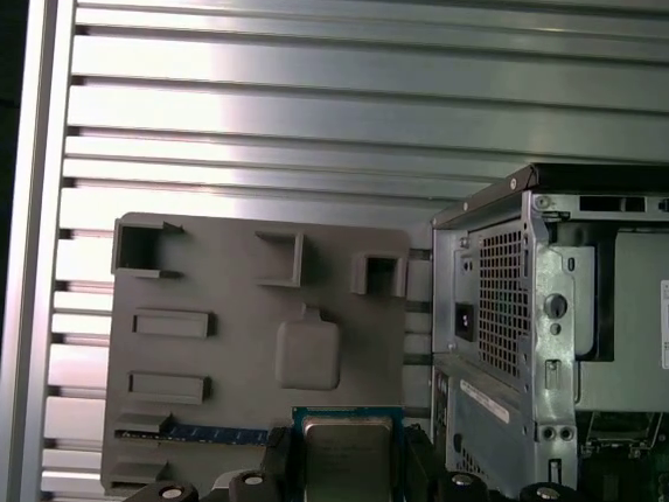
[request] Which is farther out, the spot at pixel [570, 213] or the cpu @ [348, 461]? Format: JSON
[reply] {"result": "spot at pixel [570, 213]"}
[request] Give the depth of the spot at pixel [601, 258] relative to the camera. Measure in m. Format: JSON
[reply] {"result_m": 0.19}
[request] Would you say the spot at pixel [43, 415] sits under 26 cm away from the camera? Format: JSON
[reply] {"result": false}
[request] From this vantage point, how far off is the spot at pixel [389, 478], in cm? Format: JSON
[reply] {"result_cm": 15}
